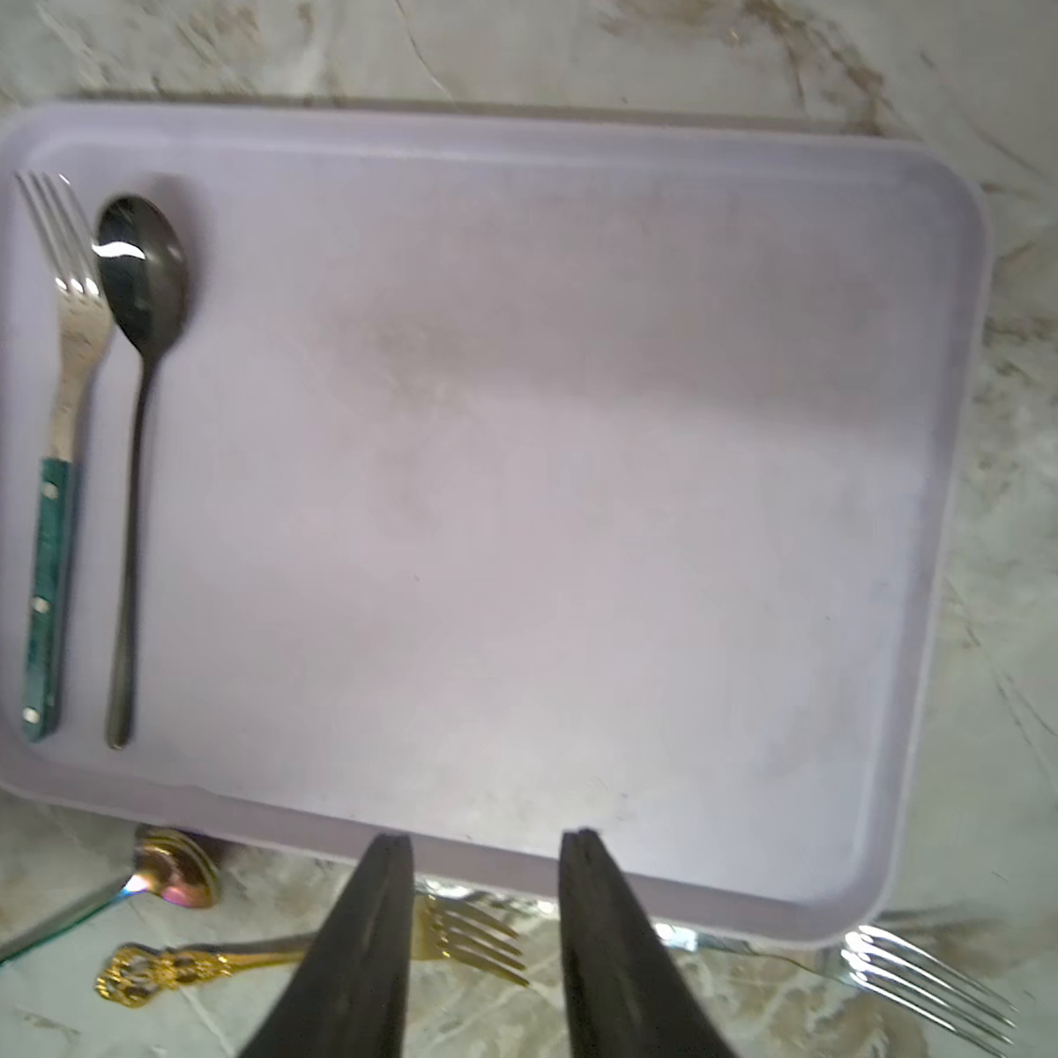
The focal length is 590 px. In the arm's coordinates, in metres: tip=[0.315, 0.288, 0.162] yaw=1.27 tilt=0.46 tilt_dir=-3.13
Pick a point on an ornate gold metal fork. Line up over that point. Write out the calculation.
Ornate gold metal fork: pixel (462, 935)
Spot straight below the gripper: (546, 654)
Gap right in the image ≈ -0.035 m
Gap up in the image ≈ -0.113 m
Image right, in the arm's axes = (cos(yaw), sin(yaw)) = (cos(1.27), sin(1.27)) = (0.296, 0.955)
Image up, in the arm's axes = (-sin(yaw), cos(yaw)) = (-0.955, 0.296)
Move = gap right × image right + gap up × image up = -0.035 × (0.296, 0.955) + (-0.113) × (-0.955, 0.296) = (0.098, -0.067) m
New position = tip + move = (0.315, 0.288) + (0.098, -0.067) = (0.413, 0.221) m
Distance to move = √(0.098² + (-0.067)²) = 0.119 m
Lined up before the move (within 0.02 m)? 0.119 ≥ 0.02, so no
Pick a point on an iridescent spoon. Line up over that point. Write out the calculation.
Iridescent spoon: pixel (175, 872)
Spot straight below the gripper: (546, 654)
Gap right in the image ≈ -0.156 m
Gap up in the image ≈ -0.091 m
Image right, in the arm's axes = (cos(yaw), sin(yaw)) = (cos(1.27), sin(1.27)) = (0.296, 0.955)
Image up, in the arm's axes = (-sin(yaw), cos(yaw)) = (-0.955, 0.296)
Move = gap right × image right + gap up × image up = -0.156 × (0.296, 0.955) + (-0.091) × (-0.955, 0.296) = (0.041, -0.176) m
New position = tip + move = (0.315, 0.288) + (0.041, -0.176) = (0.356, 0.112) m
Distance to move = √(0.041² + (-0.176)²) = 0.181 m
Lined up before the move (within 0.02 m)? 0.181 ≥ 0.02, so no
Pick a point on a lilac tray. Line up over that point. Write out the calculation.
Lilac tray: pixel (562, 391)
Spot straight below the gripper: (546, 654)
Gap right in the image ≈ 0.006 m
Gap up in the image ≈ 0.096 m
Image right, in the arm's axes = (cos(yaw), sin(yaw)) = (cos(1.27), sin(1.27)) = (0.296, 0.955)
Image up, in the arm's axes = (-sin(yaw), cos(yaw)) = (-0.955, 0.296)
Move = gap right × image right + gap up × image up = 0.006 × (0.296, 0.955) + 0.096 × (-0.955, 0.296) = (-0.090, 0.034) m
New position = tip + move = (0.315, 0.288) + (-0.090, 0.034) = (0.225, 0.322) m
Distance to move = √((-0.090)² + 0.034²) = 0.096 m
Lined up before the move (within 0.02 m)? 0.096 ≥ 0.02, so no
